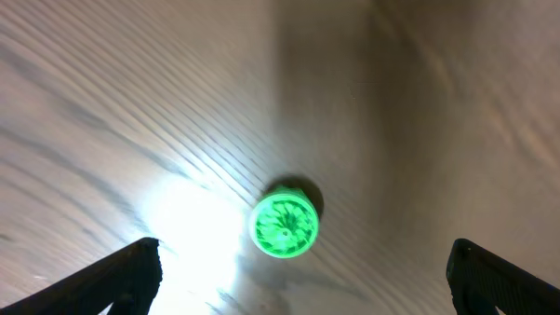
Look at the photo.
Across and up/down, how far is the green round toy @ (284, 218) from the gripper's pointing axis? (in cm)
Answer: left 1.1cm and down 7.3cm
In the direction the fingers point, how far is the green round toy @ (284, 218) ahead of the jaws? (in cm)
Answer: 10.7cm
